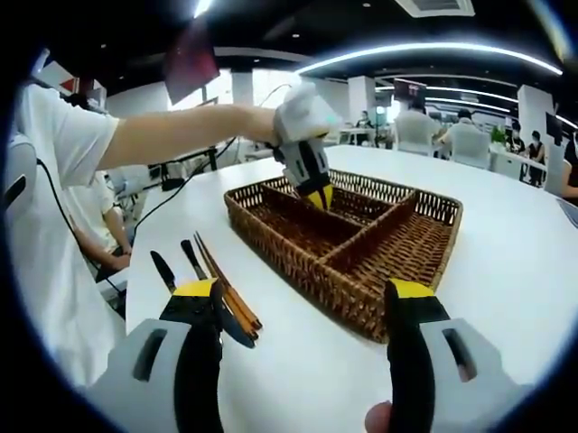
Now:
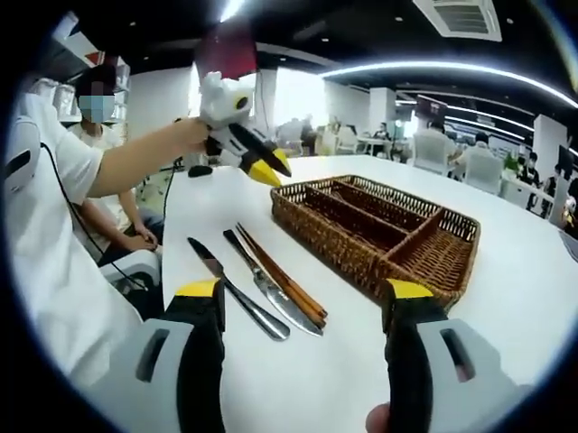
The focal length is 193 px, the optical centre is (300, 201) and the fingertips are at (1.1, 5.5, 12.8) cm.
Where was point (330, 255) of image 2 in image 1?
[275, 259]
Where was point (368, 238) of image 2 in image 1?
[321, 236]
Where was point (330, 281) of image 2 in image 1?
[272, 288]
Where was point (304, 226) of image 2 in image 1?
[252, 230]
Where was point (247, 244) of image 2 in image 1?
[200, 253]
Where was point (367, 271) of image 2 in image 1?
[307, 275]
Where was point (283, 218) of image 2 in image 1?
[236, 223]
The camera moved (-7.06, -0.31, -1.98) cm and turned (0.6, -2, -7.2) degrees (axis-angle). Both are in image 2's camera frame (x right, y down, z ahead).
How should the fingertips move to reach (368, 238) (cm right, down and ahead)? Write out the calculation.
Same point in image 1: (321, 236)
Lens distortion: too large to triangulate
Depth ≈ 28.4 cm
Right of the camera ≈ 10.7 cm
Down from the camera ≈ 5.8 cm
Offset = (right, down, depth) - fingertips = (10.7, 5.8, 28.4) - (1.1, 5.5, 12.8) = (9.6, 0.3, 15.6) cm
Would closing now pinch that exact spot? no
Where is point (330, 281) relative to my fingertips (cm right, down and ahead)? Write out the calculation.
Same point in image 1: (272, 288)
Lens distortion: too large to triangulate
Depth ≈ 21.4 cm
Right of the camera ≈ 3.5 cm
Down from the camera ≈ 9.6 cm
Offset = (right, down, depth) - fingertips = (3.5, 9.6, 21.4) - (1.1, 5.5, 12.8) = (2.4, 4.1, 8.6) cm
Would closing now pinch that exact spot? no
